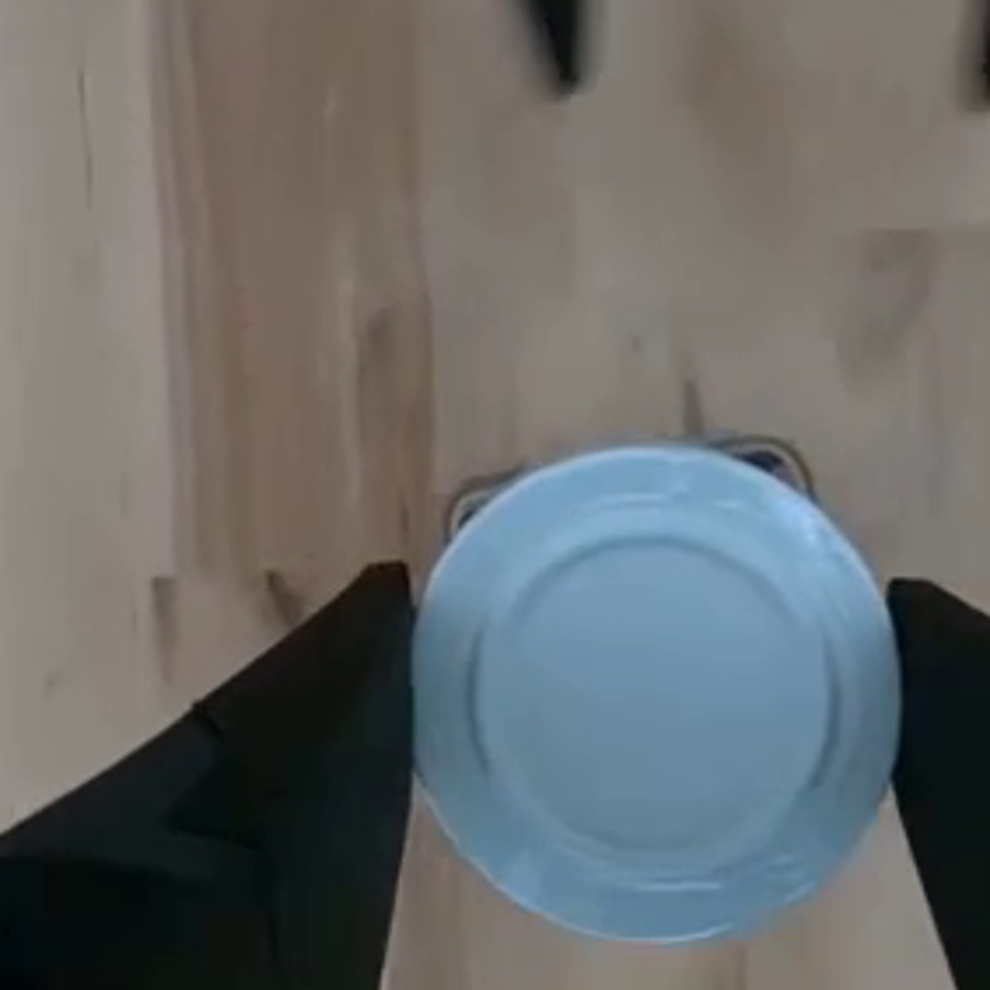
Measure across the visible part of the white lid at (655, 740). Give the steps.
Actual size: about 4.2 cm
Opposite edges: (655, 446), (655, 939)
Size in pixels = 939 - 446 = 493 px
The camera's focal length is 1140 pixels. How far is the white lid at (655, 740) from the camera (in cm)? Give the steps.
Depth = focal length * actual size / size in pixels = 1140 * 4.2 / 493 = 9.7 cm
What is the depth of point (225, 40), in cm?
22.5
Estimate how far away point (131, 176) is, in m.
0.225
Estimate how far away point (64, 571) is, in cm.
22.2
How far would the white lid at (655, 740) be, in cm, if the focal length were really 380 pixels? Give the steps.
Depth = focal length * actual size / size in pixels = 380 * 4.2 / 493 = 3.2 cm
